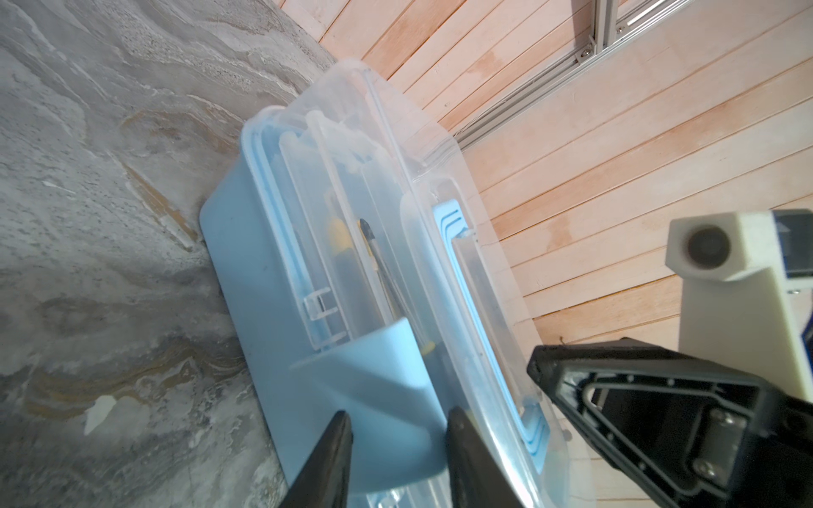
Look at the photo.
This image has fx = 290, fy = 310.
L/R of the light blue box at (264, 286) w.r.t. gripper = left
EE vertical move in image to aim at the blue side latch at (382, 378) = up
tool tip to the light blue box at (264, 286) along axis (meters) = 0.06
